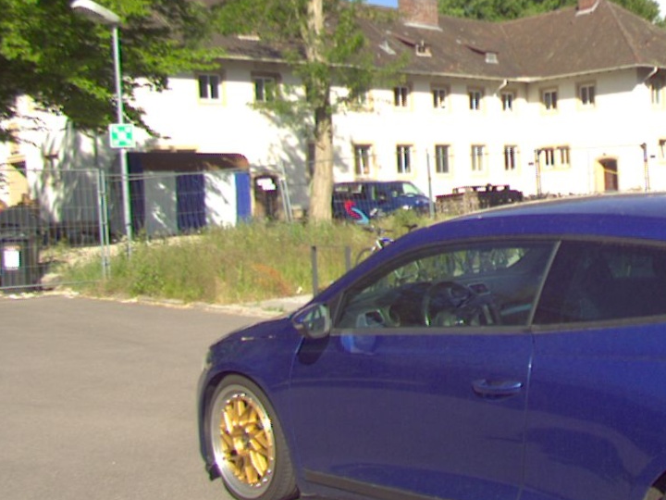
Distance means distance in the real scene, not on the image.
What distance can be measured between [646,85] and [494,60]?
31.4 ft

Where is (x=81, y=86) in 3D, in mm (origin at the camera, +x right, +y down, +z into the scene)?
(-4882, -3173, 19401)

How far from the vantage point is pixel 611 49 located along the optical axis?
48.7 metres

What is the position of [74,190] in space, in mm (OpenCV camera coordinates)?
(-9911, -2307, 38482)

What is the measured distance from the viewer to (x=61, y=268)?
17867 millimetres

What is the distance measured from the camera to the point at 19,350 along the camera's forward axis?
932 cm

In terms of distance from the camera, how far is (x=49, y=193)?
40.6m

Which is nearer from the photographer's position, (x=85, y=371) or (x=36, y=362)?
(x=85, y=371)

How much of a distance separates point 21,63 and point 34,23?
7.24 feet

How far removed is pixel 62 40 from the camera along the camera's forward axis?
764 inches

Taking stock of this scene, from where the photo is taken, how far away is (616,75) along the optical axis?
48242mm

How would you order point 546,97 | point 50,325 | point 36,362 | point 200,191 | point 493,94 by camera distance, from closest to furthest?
point 36,362 < point 50,325 < point 200,191 < point 493,94 < point 546,97

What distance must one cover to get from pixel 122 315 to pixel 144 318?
24.3 inches

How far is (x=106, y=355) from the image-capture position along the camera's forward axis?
882cm

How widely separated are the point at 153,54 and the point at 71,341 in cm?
1631

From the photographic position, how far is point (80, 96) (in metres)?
21.2

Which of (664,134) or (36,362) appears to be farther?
(664,134)

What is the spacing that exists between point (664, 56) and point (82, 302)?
139ft

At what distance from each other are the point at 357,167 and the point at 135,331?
3670 cm

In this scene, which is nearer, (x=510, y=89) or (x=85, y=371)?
(x=85, y=371)

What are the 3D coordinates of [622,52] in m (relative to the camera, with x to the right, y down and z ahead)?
(15.65, -10.44, 47.98)

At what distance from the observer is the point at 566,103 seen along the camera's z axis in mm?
51162

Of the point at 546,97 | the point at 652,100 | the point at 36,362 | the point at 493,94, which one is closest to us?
the point at 36,362
